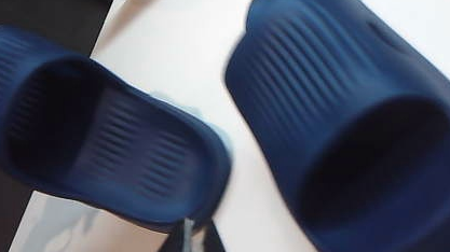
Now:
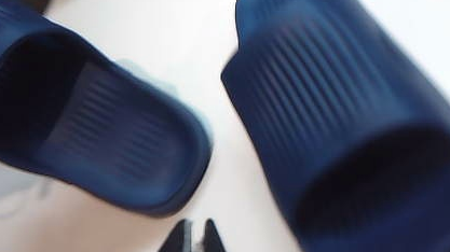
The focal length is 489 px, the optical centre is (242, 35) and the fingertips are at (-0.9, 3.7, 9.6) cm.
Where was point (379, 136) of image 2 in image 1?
[368, 113]
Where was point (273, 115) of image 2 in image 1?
[270, 110]
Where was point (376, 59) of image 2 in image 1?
[359, 40]
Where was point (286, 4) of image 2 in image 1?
[275, 3]
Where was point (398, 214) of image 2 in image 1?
[400, 195]
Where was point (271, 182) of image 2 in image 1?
[277, 179]
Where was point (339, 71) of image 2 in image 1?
[325, 56]
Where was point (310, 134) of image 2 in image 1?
[304, 122]
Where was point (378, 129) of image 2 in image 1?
[366, 107]
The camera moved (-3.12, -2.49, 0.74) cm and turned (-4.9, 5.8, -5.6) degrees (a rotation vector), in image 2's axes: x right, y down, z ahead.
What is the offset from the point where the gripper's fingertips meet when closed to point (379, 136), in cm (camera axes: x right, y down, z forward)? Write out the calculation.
Match in image 1: (368, 113)
Lens distortion: small
Corrected for the turn = (368, 113) rotated by (4.9, -5.8, 5.6) degrees = (309, 79)
Shift in x = 309 − 379 = -70 px
Pixels from centre = 309 − 242 = 67 px
Depth = (focal length × move right − pixels from centre × move ahead) ÷ shift = (489 × (-3.12) − 67 × 0.74) ÷ (-70) = (-1525.68 − 49.58) ÷ (-70) = -1575.26 ÷ (-70) = 22.5 cm
Right of the camera = (x − centre x) × depth ÷ focal length = (379 − 242) × 22.5 ÷ 489 = 6.3 cm
Down from the camera = (y − centre y) × depth ÷ focal length = (136 − 35) × 22.5 ÷ 489 = 4.6 cm
Offset = (right, down, depth) − fingertips = (6.3, 4.6, 22.5) − (-0.9, 3.7, 9.6) = (7.2, 0.9, 12.9) cm
If I closed now, would that point be between the fingertips? no
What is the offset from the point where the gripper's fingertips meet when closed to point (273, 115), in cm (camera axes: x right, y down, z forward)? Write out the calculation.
Match in image 1: (270, 110)
Lens distortion: small
Corrected for the turn = (270, 110) rotated by (4.9, -5.8, 5.6) degrees = (215, 68)
Shift in x = 215 − 273 = -58 px
Pixels from centre = 215 − 242 = -27 px
Depth = (focal length × move right − pixels from centre × move ahead) ÷ shift = (489 × (-3.12) − (-27) × 0.74) ÷ (-58) = (-1525.68 − (-19.98)) ÷ (-58) = -1505.7 ÷ (-58) = 26.0 cm
Right of the camera = (x − centre x) × depth ÷ focal length = (273 − 242) × 26.0 ÷ 489 = 1.6 cm
Down from the camera = (y − centre y) × depth ÷ focal length = (115 − 35) × 26.0 ÷ 489 = 4.3 cm
Offset = (right, down, depth) − fingertips = (1.6, 4.3, 26.0) − (-0.9, 3.7, 9.6) = (2.5, 0.6, 16.4) cm
If I closed now, would that point be between the fingertips? no
